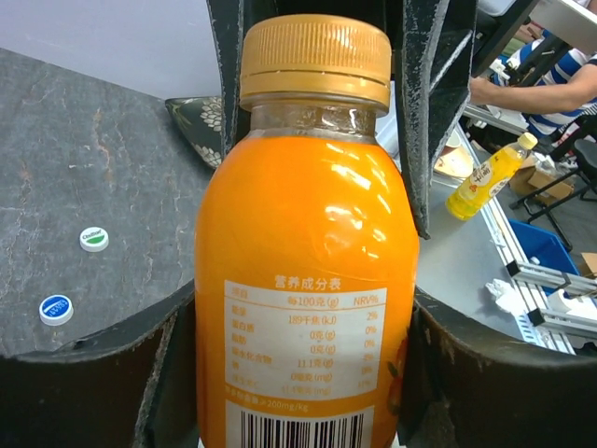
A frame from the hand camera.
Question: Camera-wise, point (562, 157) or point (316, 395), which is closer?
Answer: It's point (316, 395).

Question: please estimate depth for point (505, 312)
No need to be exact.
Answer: The depth is 68 cm.

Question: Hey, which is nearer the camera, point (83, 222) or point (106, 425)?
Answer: That's point (106, 425).

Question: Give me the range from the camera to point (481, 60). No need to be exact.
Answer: I'd say 43 cm.

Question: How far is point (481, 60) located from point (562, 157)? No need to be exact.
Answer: Straight line: 306 cm.

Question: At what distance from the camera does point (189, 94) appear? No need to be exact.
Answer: 75 cm, roughly.

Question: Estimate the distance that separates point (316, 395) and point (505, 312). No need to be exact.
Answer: Best guess: 72 cm.

